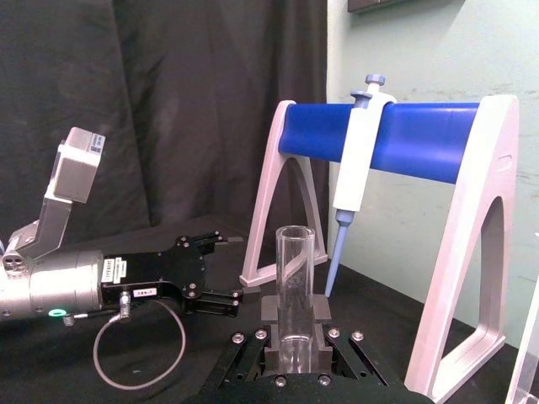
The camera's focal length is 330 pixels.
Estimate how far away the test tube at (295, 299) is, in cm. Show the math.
Physical size ≈ 1.5 cm
Edge pixels: (277, 299), (312, 299)
Apparent size = 312 - 277 = 35 px
Depth = focal length × physical size / apparent size = 330 × 1.5 / 35 = 14.1 cm
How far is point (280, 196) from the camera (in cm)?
91.7
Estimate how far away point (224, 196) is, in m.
0.824
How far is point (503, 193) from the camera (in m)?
0.278
